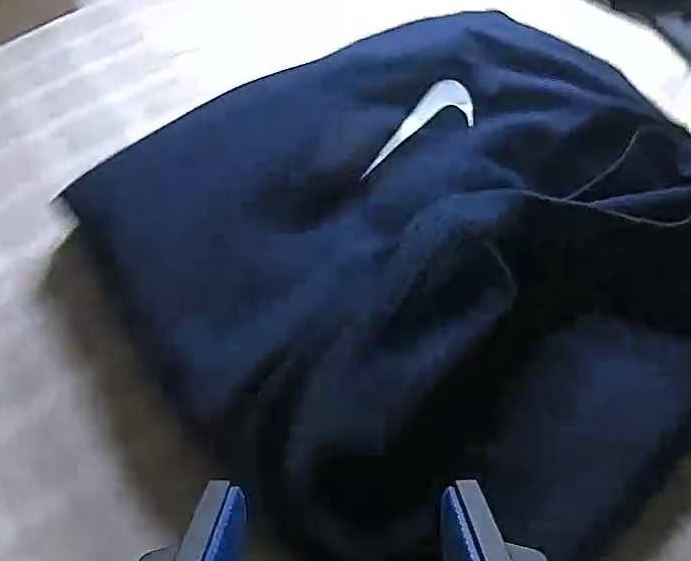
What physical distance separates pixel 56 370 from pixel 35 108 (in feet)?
0.633

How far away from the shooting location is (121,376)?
0.827 ft

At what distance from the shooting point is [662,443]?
235 mm

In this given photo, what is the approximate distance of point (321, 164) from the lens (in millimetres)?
297

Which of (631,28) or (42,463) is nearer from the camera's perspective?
(42,463)

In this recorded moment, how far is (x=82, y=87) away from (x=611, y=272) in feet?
1.084

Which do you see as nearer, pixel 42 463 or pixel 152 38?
pixel 42 463

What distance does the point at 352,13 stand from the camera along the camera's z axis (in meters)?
0.415

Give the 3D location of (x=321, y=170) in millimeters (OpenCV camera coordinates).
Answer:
(-12, -54, 295)

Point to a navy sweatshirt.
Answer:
[453, 217]

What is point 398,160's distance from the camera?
0.302m

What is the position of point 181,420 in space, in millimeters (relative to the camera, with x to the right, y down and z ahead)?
(-68, 57, 241)

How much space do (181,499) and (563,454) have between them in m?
0.154

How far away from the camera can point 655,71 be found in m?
0.406

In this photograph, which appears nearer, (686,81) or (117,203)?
(117,203)

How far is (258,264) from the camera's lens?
266mm

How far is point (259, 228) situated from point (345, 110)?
3.40 inches

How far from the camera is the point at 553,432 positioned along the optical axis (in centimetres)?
23.5
